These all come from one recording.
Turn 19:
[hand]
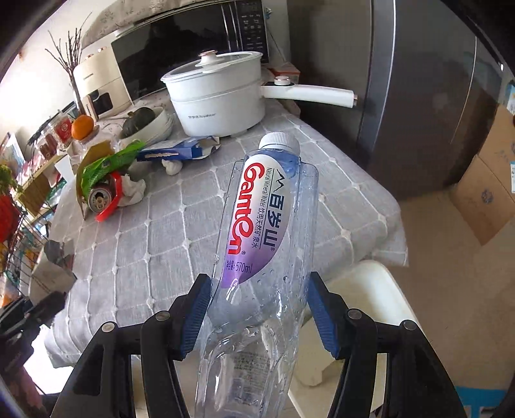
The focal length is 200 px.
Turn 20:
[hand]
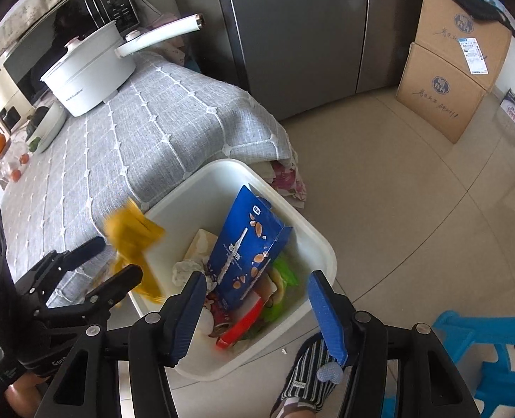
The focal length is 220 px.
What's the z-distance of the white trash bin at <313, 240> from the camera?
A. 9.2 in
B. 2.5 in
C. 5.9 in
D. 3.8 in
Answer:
A.
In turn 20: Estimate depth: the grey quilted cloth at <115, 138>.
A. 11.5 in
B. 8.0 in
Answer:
A.
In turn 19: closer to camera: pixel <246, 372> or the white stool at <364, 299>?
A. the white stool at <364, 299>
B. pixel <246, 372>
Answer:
B.
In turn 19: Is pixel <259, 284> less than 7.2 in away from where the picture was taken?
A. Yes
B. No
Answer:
A.
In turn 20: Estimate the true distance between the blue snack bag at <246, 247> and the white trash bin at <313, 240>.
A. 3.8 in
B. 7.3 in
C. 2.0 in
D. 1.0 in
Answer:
A.
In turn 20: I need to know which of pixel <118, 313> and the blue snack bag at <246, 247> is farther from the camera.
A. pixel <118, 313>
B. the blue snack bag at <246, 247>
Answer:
A.
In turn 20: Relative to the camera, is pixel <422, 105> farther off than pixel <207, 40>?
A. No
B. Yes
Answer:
B.
